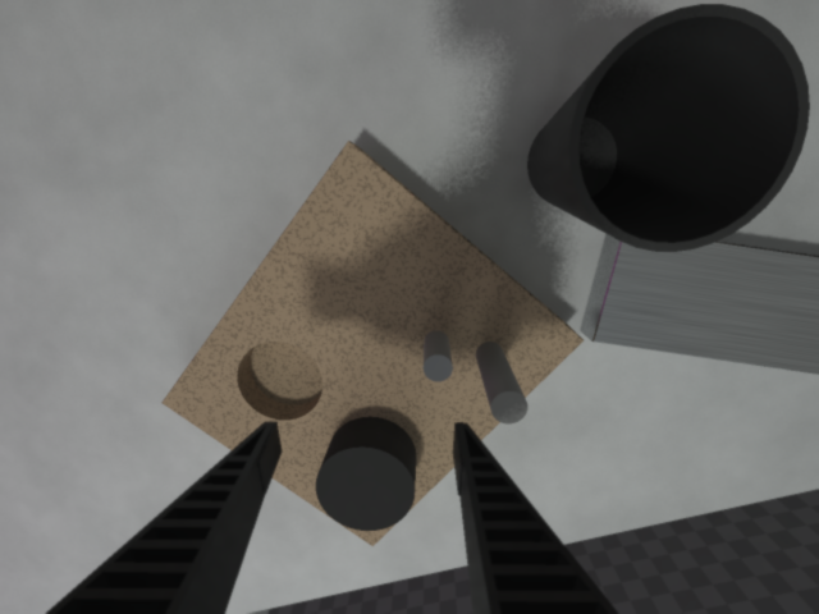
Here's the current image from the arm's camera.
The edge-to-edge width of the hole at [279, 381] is 49 mm.
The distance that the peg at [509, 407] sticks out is 56 mm.
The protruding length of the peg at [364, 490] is 29 mm.
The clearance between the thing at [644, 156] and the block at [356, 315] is 39 mm.
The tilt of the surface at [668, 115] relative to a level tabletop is 84 degrees.
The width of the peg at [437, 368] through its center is 14 mm.
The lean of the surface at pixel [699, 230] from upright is 7 degrees.
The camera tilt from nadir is 16 degrees.
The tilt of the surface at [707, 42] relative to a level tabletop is 84 degrees.
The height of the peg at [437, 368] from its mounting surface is 34 mm.
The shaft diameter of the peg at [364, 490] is 52 mm.
